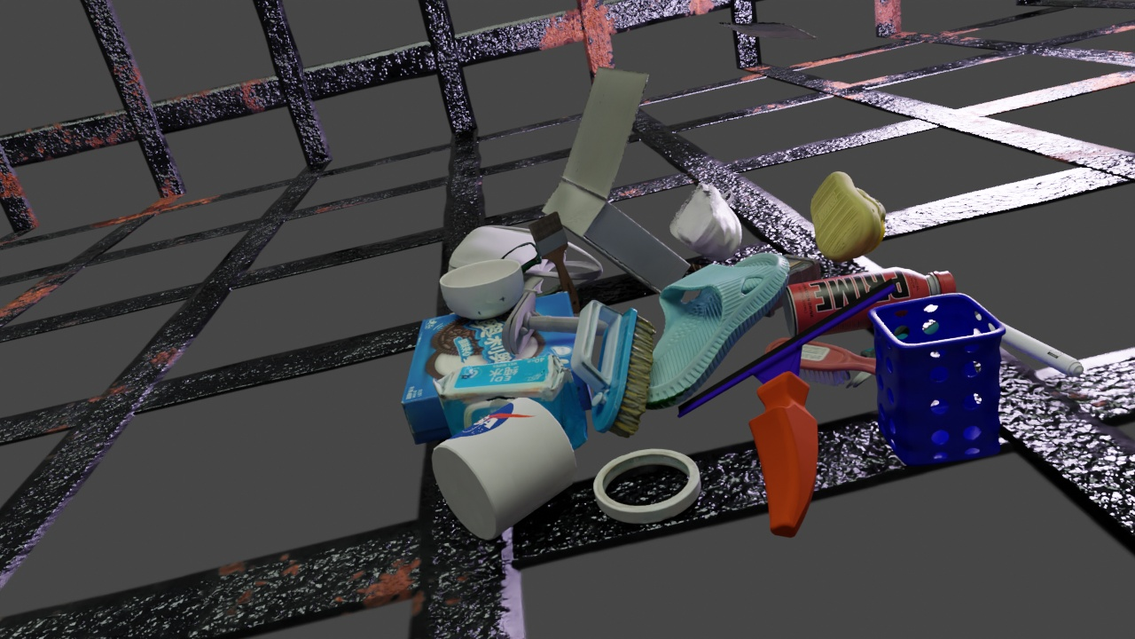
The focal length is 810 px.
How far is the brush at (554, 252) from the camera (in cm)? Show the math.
Edges: (542, 216), (576, 314)
Actual size across the view ≈ 13.8 cm
Size in pixels = sqrt((576 - 542)^2 + (314 - 216)^2) = 104 px
Depth = focal length * actual size / size in pixels = 810 * 13.8 / 104 = 107.5 cm
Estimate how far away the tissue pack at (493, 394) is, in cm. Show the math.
Edges: (440, 402), (587, 402)
Actual size across the view ≈ 14.4 cm
Size in pixels = 587 - 440 = 147 px
Depth = focal length * actual size / size in pixels = 810 * 14.4 / 147 = 79.3 cm
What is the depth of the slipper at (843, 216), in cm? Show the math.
Edges: (839, 171), (839, 262)
Actual size across the view ≈ 12.6 cm
Size in pixels = 262 - 171 = 91 px
Depth = focal length * actual size / size in pixels = 810 * 12.6 / 91 = 112.2 cm
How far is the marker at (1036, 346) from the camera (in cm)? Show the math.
Edges: (1004, 333), (1083, 373)
Actual size across the view ≈ 8.6 cm
Size in pixels = sqrt((1083 - 1004)^2 + (373 - 333)^2) = 89 px
Depth = focal length * actual size / size in pixels = 810 * 8.6 / 89 = 78.3 cm
